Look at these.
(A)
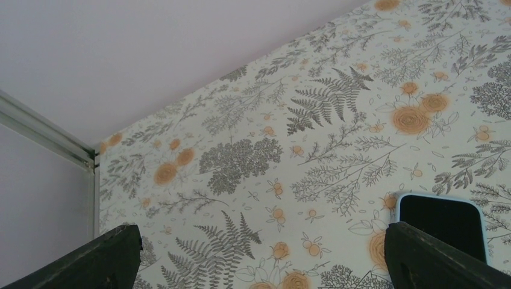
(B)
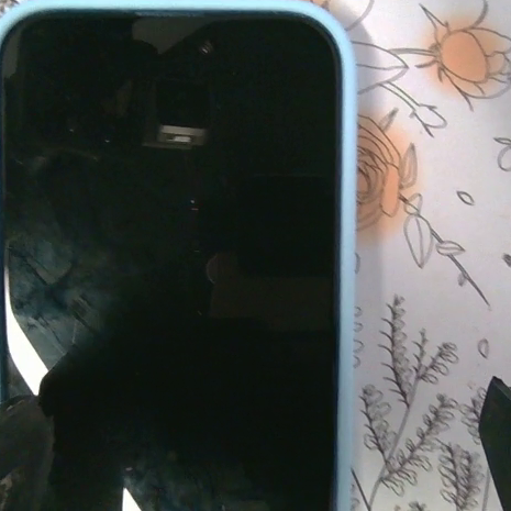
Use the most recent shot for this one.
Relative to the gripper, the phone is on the left.
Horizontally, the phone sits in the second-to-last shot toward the right.
